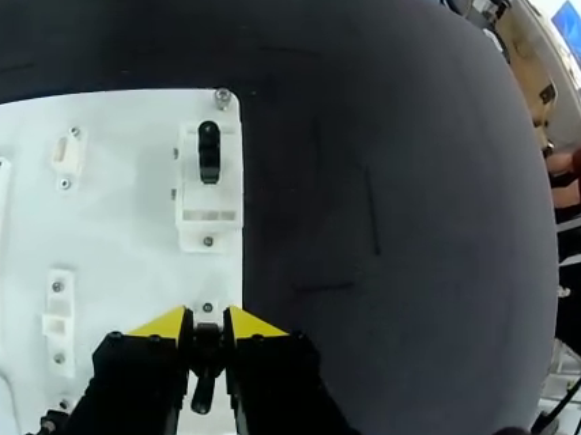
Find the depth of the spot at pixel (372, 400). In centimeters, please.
The camera is 15.0 cm from the spot at pixel (372, 400).

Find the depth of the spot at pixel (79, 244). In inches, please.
Around 4.6 in.

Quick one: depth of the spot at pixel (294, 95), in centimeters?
About 17.4 cm.

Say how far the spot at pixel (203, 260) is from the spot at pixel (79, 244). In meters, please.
The distance is about 0.065 m.

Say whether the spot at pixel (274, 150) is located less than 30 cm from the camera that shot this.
yes

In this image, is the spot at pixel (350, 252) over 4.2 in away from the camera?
yes

